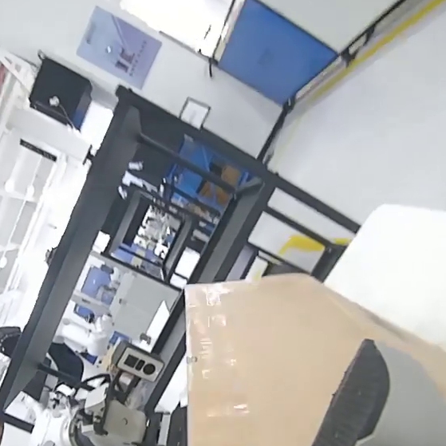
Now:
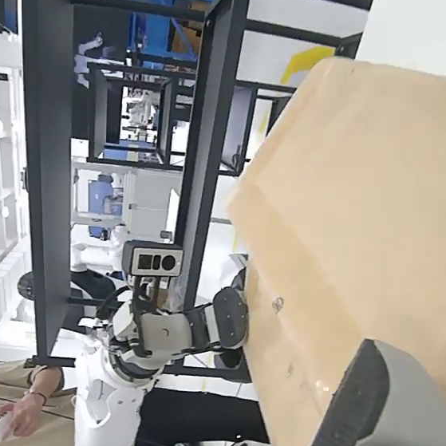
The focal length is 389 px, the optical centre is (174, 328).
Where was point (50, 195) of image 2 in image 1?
[66, 272]
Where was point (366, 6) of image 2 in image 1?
[354, 230]
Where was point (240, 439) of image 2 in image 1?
out of view
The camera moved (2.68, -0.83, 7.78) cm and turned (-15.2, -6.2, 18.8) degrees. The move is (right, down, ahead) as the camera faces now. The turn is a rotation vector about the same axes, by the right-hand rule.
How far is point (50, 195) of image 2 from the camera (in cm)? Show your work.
Match in image 1: (66, 272)
Lens distortion: small
Corrected for the turn = (66, 272) rotated by (15.2, 6.2, -18.8) degrees = (74, 199)
Shift in x = 74 - 50 = 24 px
Pixels from centre = 74 - 174 = -100 px
Depth = (focal length * move right - pixels from centre * move ahead) / shift = (389 * 2.68 - (-100) * 7.78) / 24 = (1042.52 - (-778)) / 24 = 1820.52 / 24 = 75.9 cm
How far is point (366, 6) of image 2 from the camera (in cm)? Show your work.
Match in image 1: (354, 230)
Lens distortion: too large to triangulate
Estimated depth ≈ 62.1 cm
